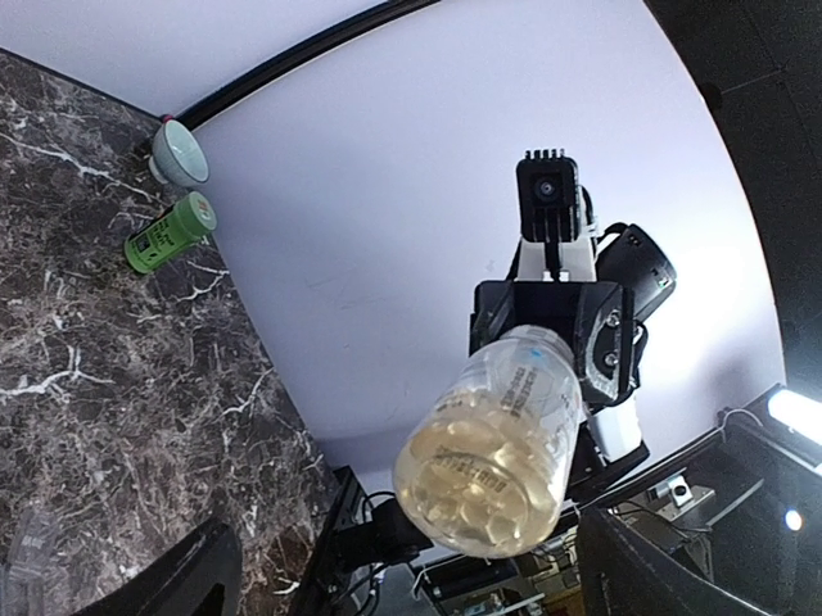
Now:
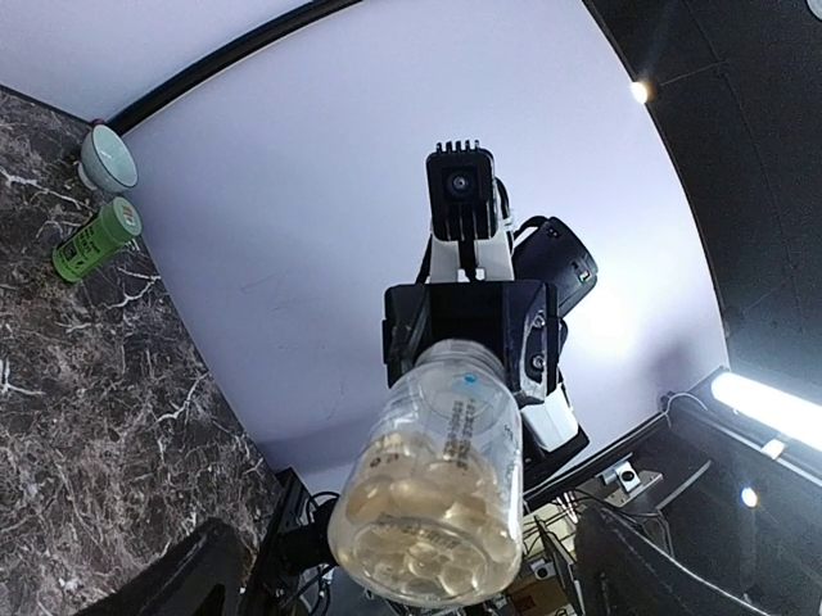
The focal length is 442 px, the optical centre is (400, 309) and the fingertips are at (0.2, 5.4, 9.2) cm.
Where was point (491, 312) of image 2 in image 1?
[570, 311]
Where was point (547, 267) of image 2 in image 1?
[628, 273]
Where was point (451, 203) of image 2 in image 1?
[538, 207]
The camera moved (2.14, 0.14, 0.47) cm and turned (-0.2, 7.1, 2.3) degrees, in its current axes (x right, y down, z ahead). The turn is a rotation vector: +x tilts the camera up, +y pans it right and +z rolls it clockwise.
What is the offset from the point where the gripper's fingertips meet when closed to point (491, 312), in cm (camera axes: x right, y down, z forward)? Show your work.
In image 1: (570, 311)
Lens distortion: too large to triangulate
Depth ≈ 23.6 cm
Right of the camera = (x − centre x) × depth ÷ focal length = (491 − 400) × 23.6 ÷ 442 = 4.9 cm
Down from the camera = (y − centre y) × depth ÷ focal length = (312 − 309) × 23.6 ÷ 442 = 0.2 cm
Offset = (right, down, depth) − fingertips = (4.9, 0.2, 23.6) − (0.2, 5.4, 9.2) = (4.7, -5.2, 14.4) cm
Between the fingers? no
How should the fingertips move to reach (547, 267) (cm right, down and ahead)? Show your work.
In image 1: (628, 273)
Lens distortion: too large to triangulate
Depth ≈ 30.2 cm
Right of the camera ≈ 10.5 cm
Down from the camera ≈ -3.0 cm
Offset = (right, down, depth) − fingertips = (10.5, -3.0, 30.2) − (0.2, 5.4, 9.2) = (10.3, -8.4, 21.0) cm
Between the fingers? no
